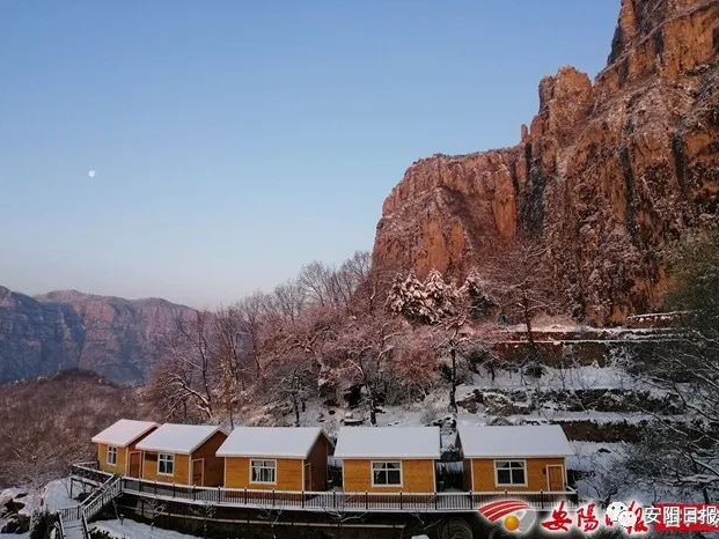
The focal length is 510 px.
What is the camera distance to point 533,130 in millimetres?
75974

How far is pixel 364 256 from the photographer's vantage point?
6021cm

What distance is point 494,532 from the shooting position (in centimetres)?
1939

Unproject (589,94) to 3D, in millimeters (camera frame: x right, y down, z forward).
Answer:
(32639, -24839, 71897)

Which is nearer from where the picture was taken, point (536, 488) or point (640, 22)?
point (536, 488)

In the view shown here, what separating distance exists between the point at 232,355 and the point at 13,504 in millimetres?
18319

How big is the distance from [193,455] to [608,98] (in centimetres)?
6376

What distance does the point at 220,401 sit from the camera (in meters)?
39.9

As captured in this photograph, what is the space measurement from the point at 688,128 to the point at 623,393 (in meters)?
33.8

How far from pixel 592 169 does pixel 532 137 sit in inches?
737

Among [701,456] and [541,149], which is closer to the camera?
[701,456]

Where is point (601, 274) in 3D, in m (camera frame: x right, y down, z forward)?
(25.66, 0.56, 53.96)

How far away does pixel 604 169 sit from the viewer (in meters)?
58.3

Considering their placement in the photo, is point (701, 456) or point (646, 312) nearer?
point (701, 456)

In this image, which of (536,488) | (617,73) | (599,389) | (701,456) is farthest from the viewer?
(617,73)

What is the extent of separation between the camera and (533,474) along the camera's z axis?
2038cm

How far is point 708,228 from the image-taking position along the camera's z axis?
1765 inches

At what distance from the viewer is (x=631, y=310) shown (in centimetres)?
5038

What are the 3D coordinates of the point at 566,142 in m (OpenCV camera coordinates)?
(28.09, -17.18, 68.86)

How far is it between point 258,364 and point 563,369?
23.0 metres

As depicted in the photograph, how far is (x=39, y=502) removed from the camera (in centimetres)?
2966

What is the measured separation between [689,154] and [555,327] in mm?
24152

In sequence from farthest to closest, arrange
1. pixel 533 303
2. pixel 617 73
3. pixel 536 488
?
pixel 617 73
pixel 533 303
pixel 536 488
